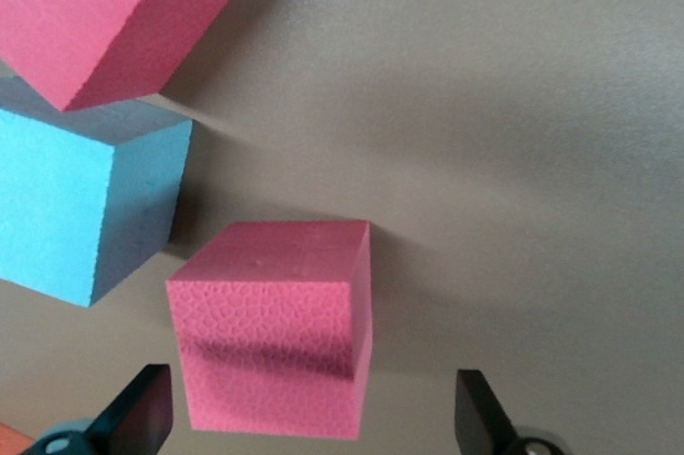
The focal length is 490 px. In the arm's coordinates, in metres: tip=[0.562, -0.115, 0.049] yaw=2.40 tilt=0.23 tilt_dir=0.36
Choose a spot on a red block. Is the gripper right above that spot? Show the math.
Red block: at (270, 304)
Going straight down, the gripper lands at: (314, 393)
Error right in the image ≈ -0.013 m
Error up in the image ≈ 0.035 m
Image right, in the arm's axes = (cos(yaw), sin(yaw)) = (cos(2.40), sin(2.40)) = (-0.737, 0.675)
Image up, in the arm's axes = (-sin(yaw), cos(yaw)) = (-0.675, -0.737)
Move = error right * image right + error up * image up = -0.013 * (-0.737, 0.675) + 0.035 * (-0.675, -0.737) = (-0.014, -0.035) m
New position = tip + move = (0.562, -0.115) + (-0.014, -0.035) = (0.548, -0.150) m
Distance to move = sqrt((-0.014)^2 + (-0.035)^2) = 0.038 m
Lined up (within 0.02 m)? 0.038 >= 0.02, so no
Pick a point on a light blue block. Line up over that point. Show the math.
Light blue block: at (59, 200)
Going straight down, the gripper lands at: (314, 393)
Error right in the image ≈ -0.078 m
Error up in the image ≈ 0.069 m
Image right, in the arm's axes = (cos(yaw), sin(yaw)) = (cos(2.40), sin(2.40)) = (-0.737, 0.675)
Image up, in the arm's axes = (-sin(yaw), cos(yaw)) = (-0.675, -0.737)
Move = error right * image right + error up * image up = -0.078 * (-0.737, 0.675) + 0.069 * (-0.675, -0.737) = (0.011, -0.104) m
New position = tip + move = (0.562, -0.115) + (0.011, -0.104) = (0.573, -0.219) m
Distance to move = sqrt(0.011^2 + (-0.104)^2) = 0.105 m
Lined up to begin with (within 0.02 m)? 0.105 >= 0.02, so no
